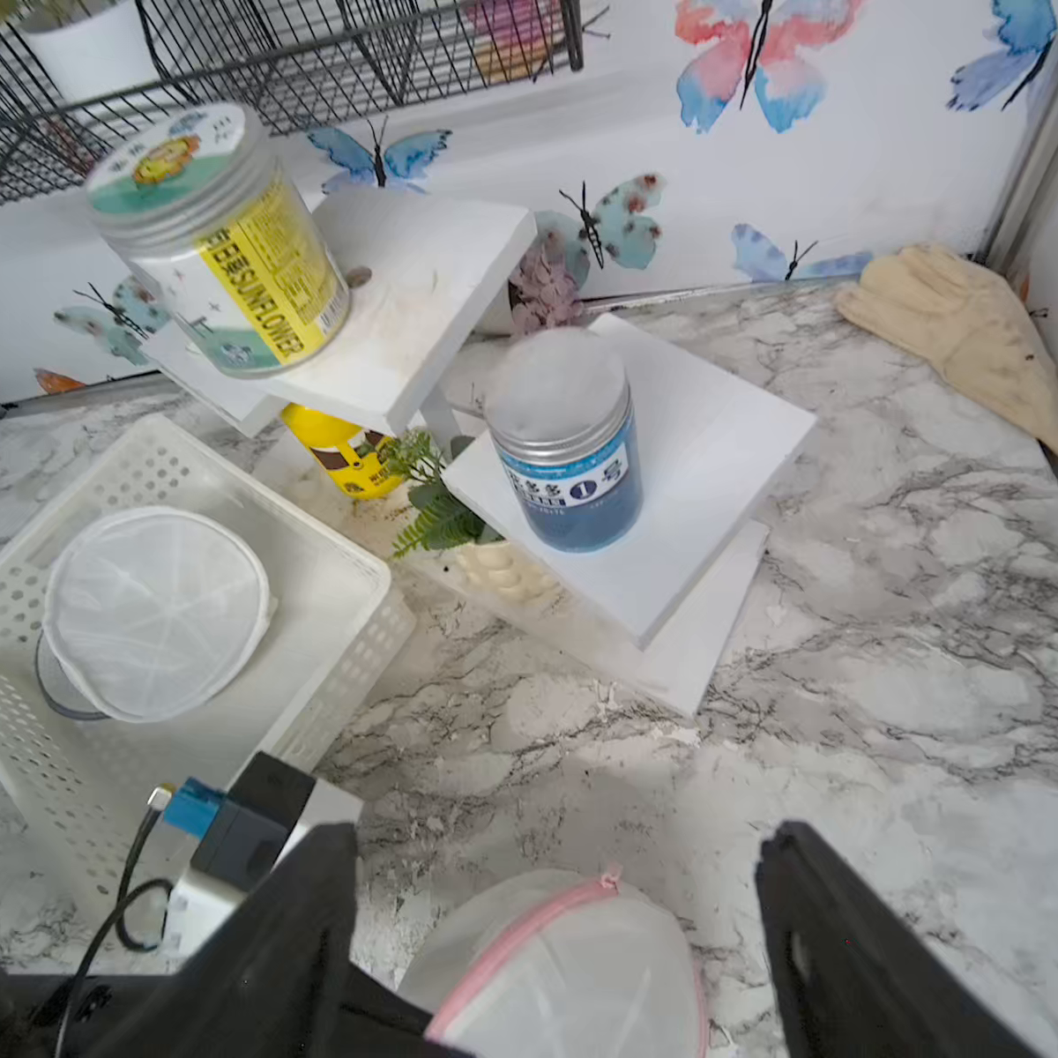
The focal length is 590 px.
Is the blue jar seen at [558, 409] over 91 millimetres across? no
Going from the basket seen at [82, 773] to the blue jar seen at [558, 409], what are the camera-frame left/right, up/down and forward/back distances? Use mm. 366 millimetres to the right, 225 millimetres up and 220 millimetres back
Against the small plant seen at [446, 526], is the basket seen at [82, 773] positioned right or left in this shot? left
